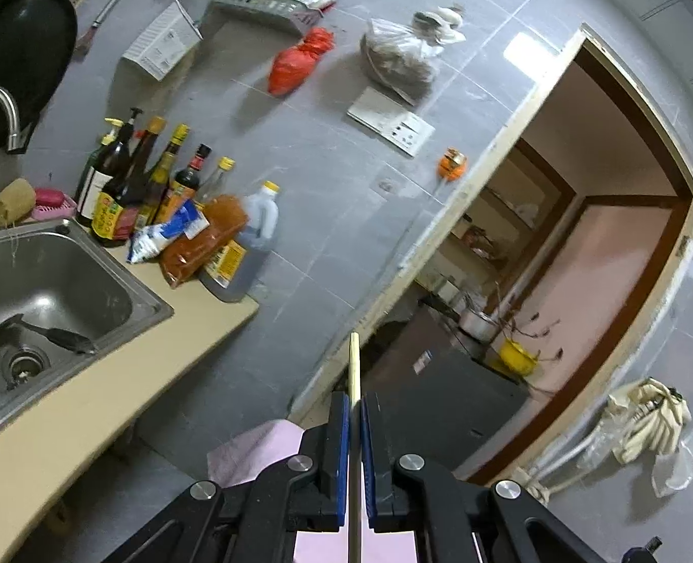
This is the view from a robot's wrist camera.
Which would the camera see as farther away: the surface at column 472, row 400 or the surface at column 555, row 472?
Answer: surface at column 472, row 400
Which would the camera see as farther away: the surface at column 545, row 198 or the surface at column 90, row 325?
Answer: surface at column 545, row 198
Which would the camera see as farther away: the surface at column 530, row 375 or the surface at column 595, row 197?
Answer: surface at column 595, row 197
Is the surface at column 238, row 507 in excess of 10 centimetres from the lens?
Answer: nope
